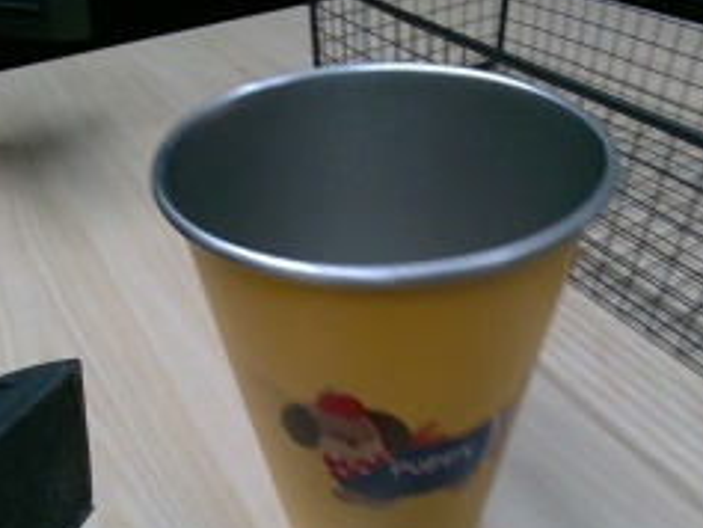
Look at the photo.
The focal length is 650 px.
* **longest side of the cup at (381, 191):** 10.0 centimeters
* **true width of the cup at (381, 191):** 7.2 centimeters
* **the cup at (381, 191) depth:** 16.9 centimeters
